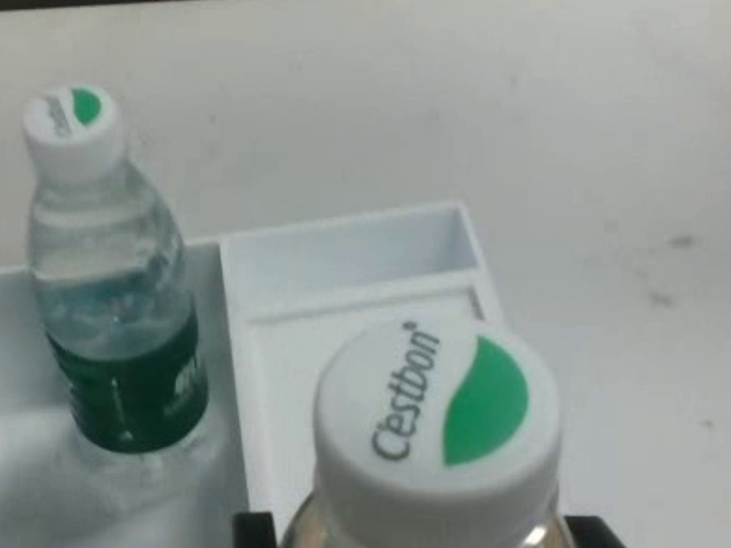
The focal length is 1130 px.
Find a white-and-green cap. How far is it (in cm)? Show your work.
Location: (436, 414)
Opposite edges: (315, 443), (559, 443)
Span in the image = 559 - 315 = 244 px
Real span: about 3.0 cm
Distance = focal length * real span / span in the image = 1130 * 3.0 / 244 = 13.9 cm
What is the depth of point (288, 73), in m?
0.67
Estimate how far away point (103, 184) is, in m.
0.38
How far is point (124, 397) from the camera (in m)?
0.44
